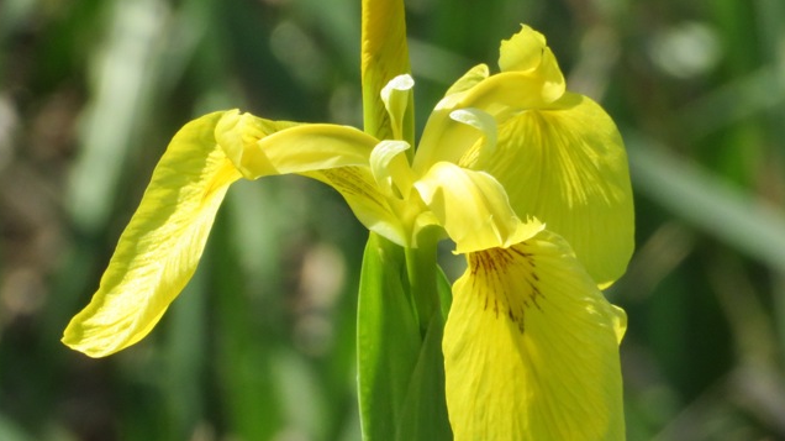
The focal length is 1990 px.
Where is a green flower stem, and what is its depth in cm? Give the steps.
Location: (423, 279)
Edge pixels: (420, 235), (423, 335)
Apparent size = sqrt((423 - 420)^2 + (335 - 235)^2) = 100 px
Physical size ≈ 1.6 cm
Distance = focal length * physical size / apparent size = 1990 * 1.6 / 100 = 31.8 cm
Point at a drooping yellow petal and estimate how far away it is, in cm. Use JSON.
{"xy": [537, 378], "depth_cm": 29.5}
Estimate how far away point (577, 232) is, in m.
0.336
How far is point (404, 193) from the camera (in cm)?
32.0
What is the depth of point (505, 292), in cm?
30.2
